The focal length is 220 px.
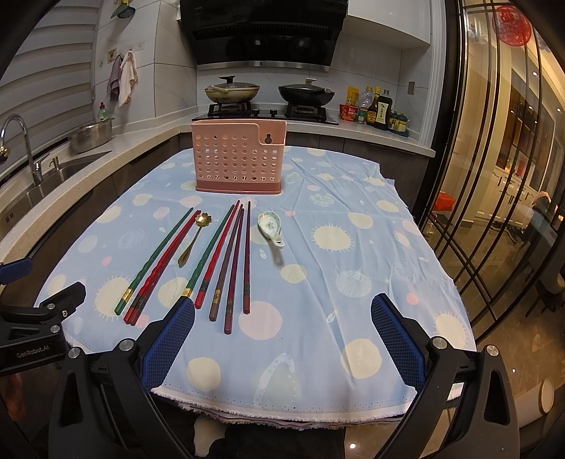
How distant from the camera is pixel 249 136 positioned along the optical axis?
0.372 meters

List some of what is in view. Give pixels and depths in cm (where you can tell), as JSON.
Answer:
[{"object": "gold spoon", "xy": [192, 238], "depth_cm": 31.8}, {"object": "glass partition", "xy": [494, 177]}, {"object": "pink perforated utensil holder", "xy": [238, 157], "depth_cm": 39.8}, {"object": "blue patterned tablecloth", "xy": [353, 268], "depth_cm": 29.3}, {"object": "white ceramic spoon", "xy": [270, 228], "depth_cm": 34.9}]

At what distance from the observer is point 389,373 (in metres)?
0.174

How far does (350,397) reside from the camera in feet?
0.520

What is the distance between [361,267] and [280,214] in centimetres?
16.8

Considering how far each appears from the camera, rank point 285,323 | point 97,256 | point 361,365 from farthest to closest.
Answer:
point 97,256 → point 285,323 → point 361,365

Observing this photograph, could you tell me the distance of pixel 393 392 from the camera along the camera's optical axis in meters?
0.157

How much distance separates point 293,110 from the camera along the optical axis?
1100 mm

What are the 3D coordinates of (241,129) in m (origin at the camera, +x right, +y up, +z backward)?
(-0.079, 0.199, -0.362)

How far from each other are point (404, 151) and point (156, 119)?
4.169 feet

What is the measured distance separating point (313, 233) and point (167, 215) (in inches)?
10.26

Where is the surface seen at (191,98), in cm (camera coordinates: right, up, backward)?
(-63.1, 95.5, -118.5)

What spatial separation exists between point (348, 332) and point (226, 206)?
30.0 cm

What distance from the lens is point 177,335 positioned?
8.7 centimetres

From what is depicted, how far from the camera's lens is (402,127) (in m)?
1.082

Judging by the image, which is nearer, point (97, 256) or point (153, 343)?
point (153, 343)

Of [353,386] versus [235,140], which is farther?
[235,140]

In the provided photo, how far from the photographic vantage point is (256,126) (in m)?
0.360
